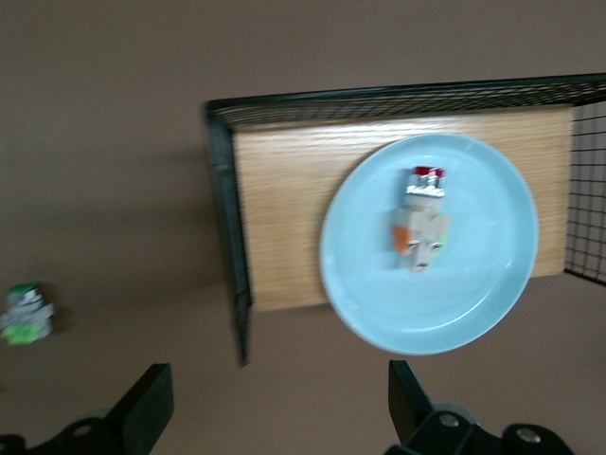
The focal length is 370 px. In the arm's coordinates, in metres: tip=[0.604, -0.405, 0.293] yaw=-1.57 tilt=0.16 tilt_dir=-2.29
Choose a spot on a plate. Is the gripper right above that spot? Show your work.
Plate: at (472, 295)
Going straight down, the gripper lands at: (272, 272)
Gap right in the image ≈ 0.182 m
Gap up in the image ≈ -0.031 m
Image right, in the arm's axes = (cos(yaw), sin(yaw)) = (cos(-1.57), sin(-1.57)) = (0.001, -1.000)
Image up, in the arm's axes = (-sin(yaw), cos(yaw)) = (1.000, 0.001)
Move = gap right × image right + gap up × image up = 0.182 × (0.001, -1.000) + (-0.031) × (1.000, 0.001) = (-0.031, -0.182) m
Goal = tip + move = (0.604, -0.405) + (-0.031, -0.182) = (0.573, -0.587) m
Length of the move = √((-0.031)² + (-0.182)²) = 0.185 m
Lined up (within 0.02 m)? 0.185 ≥ 0.02, so no
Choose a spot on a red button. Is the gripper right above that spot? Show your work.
Red button: at (428, 172)
Going straight down, the gripper lands at: (272, 272)
Gap right in the image ≈ 0.131 m
Gap up in the image ≈ 0.081 m
Image right, in the arm's axes = (cos(yaw), sin(yaw)) = (cos(-1.57), sin(-1.57)) = (0.001, -1.000)
Image up, in the arm's axes = (-sin(yaw), cos(yaw)) = (1.000, 0.001)
Move = gap right × image right + gap up × image up = 0.131 × (0.001, -1.000) + 0.081 × (1.000, 0.001) = (0.081, -0.131) m
Goal = tip + move = (0.604, -0.405) + (0.081, -0.131) = (0.685, -0.536) m
Length of the move = √(0.081² + (-0.131)²) = 0.154 m
Lined up (within 0.02 m)? 0.154 ≥ 0.02, so no
